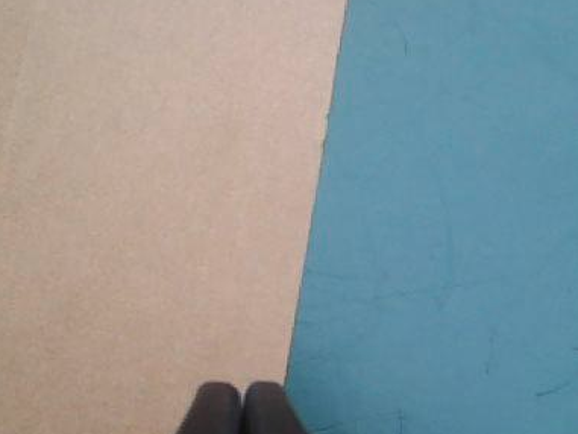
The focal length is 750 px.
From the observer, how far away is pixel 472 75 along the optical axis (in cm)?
24.4

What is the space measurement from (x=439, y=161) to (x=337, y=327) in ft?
0.198

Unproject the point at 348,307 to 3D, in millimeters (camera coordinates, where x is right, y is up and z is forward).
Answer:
(18, -27, 225)

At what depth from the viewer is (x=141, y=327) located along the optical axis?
22.1 cm

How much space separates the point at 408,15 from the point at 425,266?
0.268 ft

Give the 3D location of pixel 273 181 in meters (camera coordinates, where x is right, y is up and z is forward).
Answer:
(-0.005, 0.011, 0.233)

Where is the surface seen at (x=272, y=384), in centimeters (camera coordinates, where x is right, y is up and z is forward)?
(-0.3, -2.7, 11.8)

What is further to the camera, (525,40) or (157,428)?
(525,40)

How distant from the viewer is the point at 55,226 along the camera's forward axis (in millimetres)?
227

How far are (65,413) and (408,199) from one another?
12.1 centimetres

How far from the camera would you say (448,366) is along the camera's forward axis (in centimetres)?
22.2

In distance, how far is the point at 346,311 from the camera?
8.86 inches

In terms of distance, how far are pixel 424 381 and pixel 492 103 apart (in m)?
0.089

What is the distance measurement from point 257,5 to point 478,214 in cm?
9.7

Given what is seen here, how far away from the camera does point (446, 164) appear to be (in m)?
0.237

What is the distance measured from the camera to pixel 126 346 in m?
0.220

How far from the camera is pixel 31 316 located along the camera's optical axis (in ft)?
0.724

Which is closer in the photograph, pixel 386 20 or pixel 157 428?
pixel 157 428

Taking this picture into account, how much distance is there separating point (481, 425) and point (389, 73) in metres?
0.110

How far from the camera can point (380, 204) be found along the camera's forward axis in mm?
233
